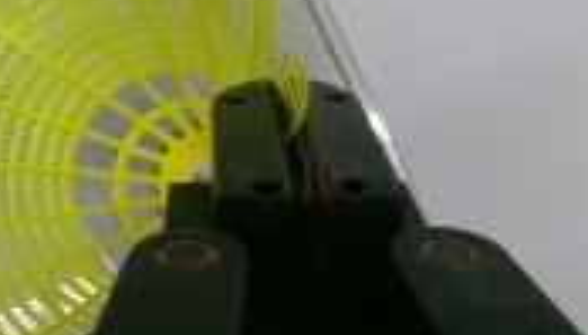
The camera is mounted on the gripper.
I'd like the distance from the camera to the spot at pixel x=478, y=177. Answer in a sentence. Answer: The depth of the spot at pixel x=478, y=177 is 21.0 centimetres.
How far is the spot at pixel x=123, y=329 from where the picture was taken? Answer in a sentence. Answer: The spot at pixel x=123, y=329 has a depth from the camera of 6.7 centimetres.
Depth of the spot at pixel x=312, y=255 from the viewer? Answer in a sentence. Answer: From the look of it, the spot at pixel x=312, y=255 is 9.0 centimetres from the camera.
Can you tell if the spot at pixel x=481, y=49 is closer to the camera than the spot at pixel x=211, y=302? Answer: No.
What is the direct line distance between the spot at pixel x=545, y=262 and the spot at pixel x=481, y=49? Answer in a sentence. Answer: The spot at pixel x=545, y=262 and the spot at pixel x=481, y=49 sit about 6.9 centimetres from each other.
